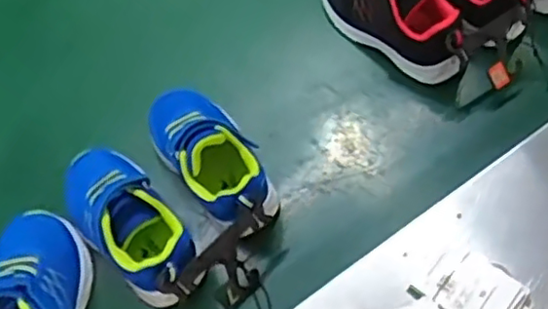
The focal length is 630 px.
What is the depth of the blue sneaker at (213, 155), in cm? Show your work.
Edges: (160, 95), (272, 220)
Real span across the view: about 15.5 cm
Apparent span = sqrt((272 - 160)^2 + (220 - 95)^2) = 168 px
Distance from the camera = focal length * real span / apparent span = 630 * 15.5 / 168 = 58.1 cm
